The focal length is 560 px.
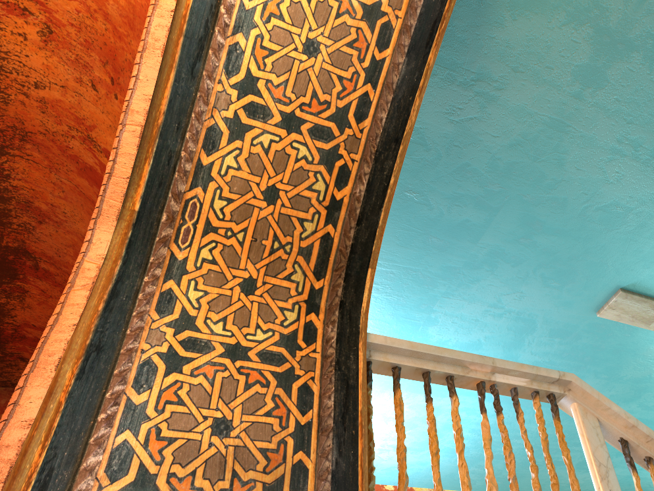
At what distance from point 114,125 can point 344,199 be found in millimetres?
2067

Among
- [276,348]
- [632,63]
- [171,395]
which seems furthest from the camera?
[632,63]

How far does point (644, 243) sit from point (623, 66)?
158 cm

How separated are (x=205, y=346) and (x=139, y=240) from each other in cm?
56

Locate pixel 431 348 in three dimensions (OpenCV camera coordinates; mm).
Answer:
(530, 521, 2796)

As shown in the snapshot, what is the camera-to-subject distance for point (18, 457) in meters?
1.95

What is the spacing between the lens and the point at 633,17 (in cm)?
295

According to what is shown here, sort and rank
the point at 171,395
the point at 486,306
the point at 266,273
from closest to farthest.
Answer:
the point at 171,395, the point at 266,273, the point at 486,306

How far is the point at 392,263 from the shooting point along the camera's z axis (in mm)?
4289

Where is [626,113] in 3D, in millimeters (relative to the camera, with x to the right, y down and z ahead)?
(1872, -864, 3332)

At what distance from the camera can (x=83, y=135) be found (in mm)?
4481

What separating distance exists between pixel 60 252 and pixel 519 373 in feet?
13.3

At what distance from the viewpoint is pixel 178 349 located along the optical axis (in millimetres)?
2388

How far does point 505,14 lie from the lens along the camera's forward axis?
3.02 m

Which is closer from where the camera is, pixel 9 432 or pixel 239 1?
pixel 9 432

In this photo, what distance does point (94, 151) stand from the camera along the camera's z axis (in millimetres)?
4504

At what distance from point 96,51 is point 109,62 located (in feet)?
0.37

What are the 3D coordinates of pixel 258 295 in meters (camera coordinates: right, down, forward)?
(-0.30, 0.23, 2.67)

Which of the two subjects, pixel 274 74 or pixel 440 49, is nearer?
pixel 274 74

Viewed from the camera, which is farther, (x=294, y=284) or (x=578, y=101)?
(x=578, y=101)

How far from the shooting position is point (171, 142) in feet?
8.92

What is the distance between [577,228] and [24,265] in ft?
15.3

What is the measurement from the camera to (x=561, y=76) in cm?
321
